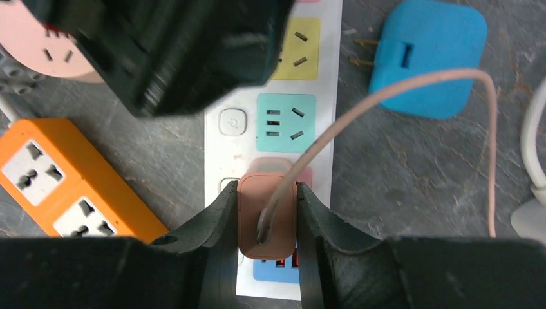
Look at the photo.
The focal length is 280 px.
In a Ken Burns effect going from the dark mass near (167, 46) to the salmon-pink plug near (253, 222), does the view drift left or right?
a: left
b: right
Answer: b: right
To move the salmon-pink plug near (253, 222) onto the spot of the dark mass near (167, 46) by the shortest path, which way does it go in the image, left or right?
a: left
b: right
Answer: a: left
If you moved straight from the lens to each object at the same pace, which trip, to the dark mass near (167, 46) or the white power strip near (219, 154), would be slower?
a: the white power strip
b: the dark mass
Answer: a: the white power strip
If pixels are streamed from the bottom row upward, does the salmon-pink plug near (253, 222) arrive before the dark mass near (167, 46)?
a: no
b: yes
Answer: b: yes
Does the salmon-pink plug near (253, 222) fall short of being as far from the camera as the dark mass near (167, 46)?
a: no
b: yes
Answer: a: no
